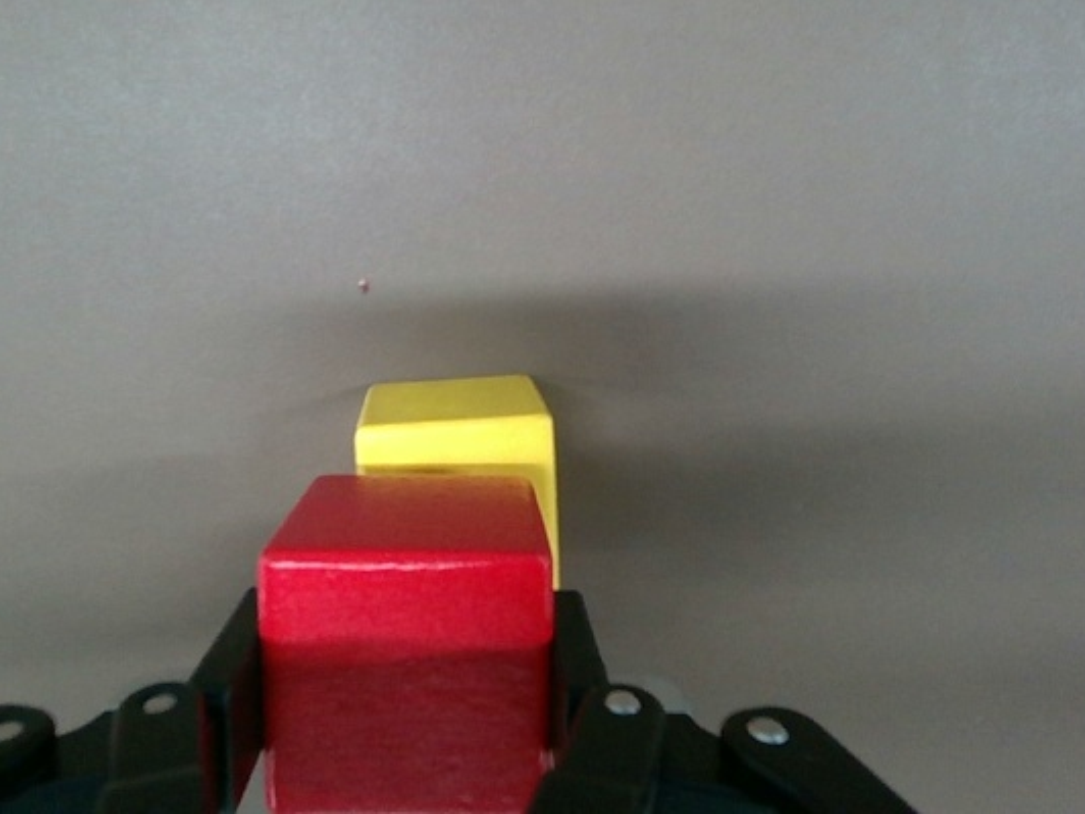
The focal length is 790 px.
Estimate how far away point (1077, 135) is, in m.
0.23
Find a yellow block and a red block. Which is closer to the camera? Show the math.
Yellow block: at (447, 425), depth ≈ 19.4 cm
Red block: at (406, 590), depth ≈ 13.7 cm
Depths: 13.7 < 19.4
Closer: red block
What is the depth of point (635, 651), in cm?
25.8
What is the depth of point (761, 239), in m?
0.24
